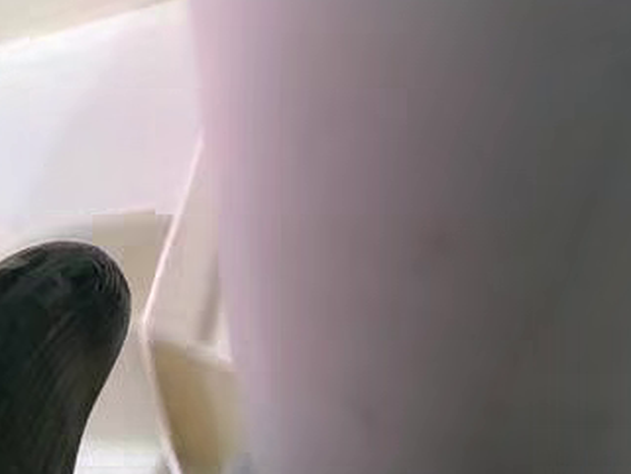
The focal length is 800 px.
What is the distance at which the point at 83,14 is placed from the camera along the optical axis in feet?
0.860

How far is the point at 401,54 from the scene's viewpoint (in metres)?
0.048

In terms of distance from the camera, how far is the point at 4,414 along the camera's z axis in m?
0.068

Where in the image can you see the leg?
(517, 146)

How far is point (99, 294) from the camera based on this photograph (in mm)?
87
